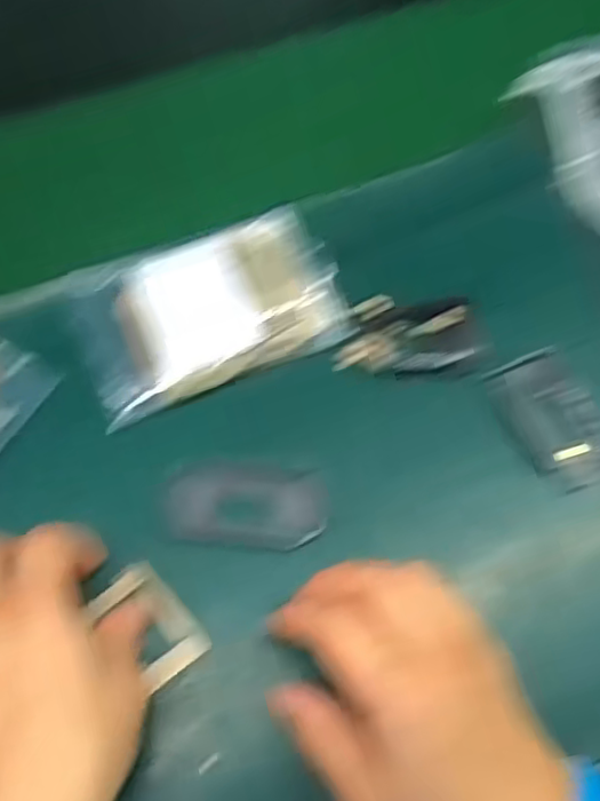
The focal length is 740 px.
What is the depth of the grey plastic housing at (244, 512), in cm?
36.8
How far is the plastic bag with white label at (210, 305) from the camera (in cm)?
39.0
